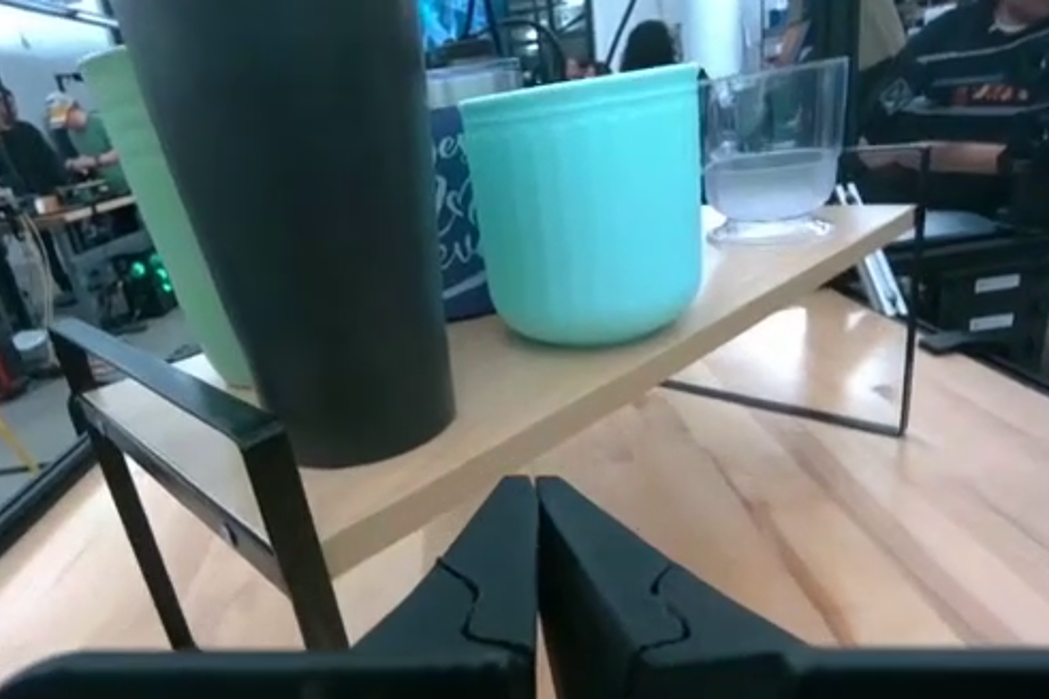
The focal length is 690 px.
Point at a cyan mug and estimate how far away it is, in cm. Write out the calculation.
Location: (595, 204)
Edge pixels: (578, 81), (618, 343)
Size in pixels = sqrt((618 - 578)^2 + (343 - 81)^2) = 265 px
True size: about 9.0 cm
Depth = focal length * true size / size in pixels = 690 * 9.0 / 265 = 23.4 cm
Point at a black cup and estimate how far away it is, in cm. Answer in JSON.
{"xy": [295, 214], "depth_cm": 17.0}
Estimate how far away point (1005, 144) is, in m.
0.78
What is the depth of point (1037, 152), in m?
0.73
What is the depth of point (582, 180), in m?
0.23
